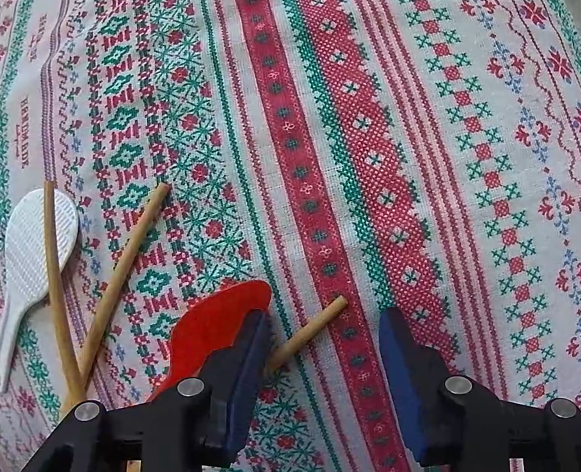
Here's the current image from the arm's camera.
How far is the spot at x=108, y=299 from where the picture was taken (inches)? Return JSON.
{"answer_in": 5.3}

Let me know the depth of the spot at x=142, y=393. (Unit: inches) Return JSON.
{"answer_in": 5.4}

The spot at x=44, y=45 and the spot at x=108, y=299: distance (inches)? Return JSON.
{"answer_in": 6.2}

